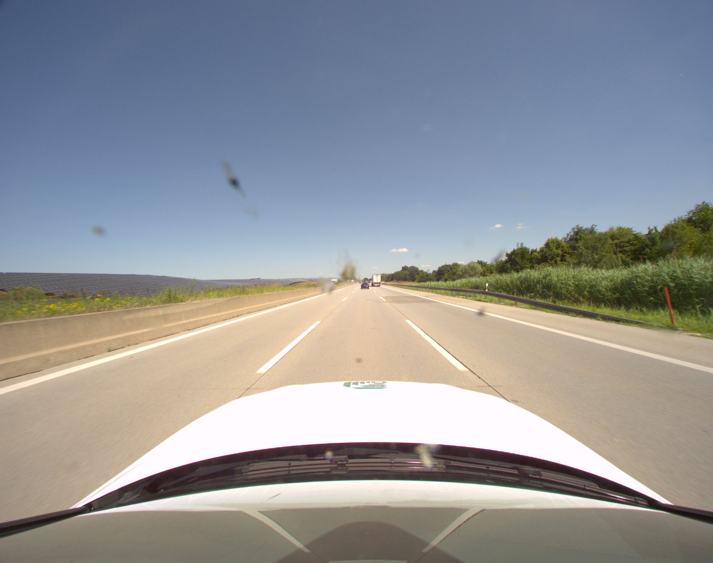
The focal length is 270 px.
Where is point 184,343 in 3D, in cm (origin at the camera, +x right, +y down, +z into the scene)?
(-461, 163, 694)

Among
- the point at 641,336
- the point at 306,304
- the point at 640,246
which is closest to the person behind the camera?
the point at 641,336

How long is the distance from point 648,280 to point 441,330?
11281 mm

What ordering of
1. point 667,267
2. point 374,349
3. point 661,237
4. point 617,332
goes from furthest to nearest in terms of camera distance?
1. point 661,237
2. point 667,267
3. point 617,332
4. point 374,349

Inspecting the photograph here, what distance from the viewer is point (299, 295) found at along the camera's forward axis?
82.3 feet

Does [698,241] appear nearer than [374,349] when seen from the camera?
No

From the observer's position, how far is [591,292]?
1529 centimetres

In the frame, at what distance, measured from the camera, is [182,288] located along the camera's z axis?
34.3 ft

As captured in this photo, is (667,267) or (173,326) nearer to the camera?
(173,326)

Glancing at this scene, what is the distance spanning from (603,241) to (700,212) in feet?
27.4

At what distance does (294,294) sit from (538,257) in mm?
42965

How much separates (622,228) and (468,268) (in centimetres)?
3944

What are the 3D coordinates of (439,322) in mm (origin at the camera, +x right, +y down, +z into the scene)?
(2864, 1555, 9774)

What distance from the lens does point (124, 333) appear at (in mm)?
6737

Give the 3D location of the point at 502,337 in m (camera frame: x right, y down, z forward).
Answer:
(3.71, 1.50, 7.03)

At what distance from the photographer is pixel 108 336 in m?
6.34

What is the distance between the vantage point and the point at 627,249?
3517 cm

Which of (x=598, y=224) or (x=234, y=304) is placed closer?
(x=234, y=304)

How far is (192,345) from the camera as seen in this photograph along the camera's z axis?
6.70 metres

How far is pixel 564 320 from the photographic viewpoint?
9.77 meters

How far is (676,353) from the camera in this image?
5.35 meters

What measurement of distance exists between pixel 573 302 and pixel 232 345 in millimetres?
18395

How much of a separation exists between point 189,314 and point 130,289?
2640 mm
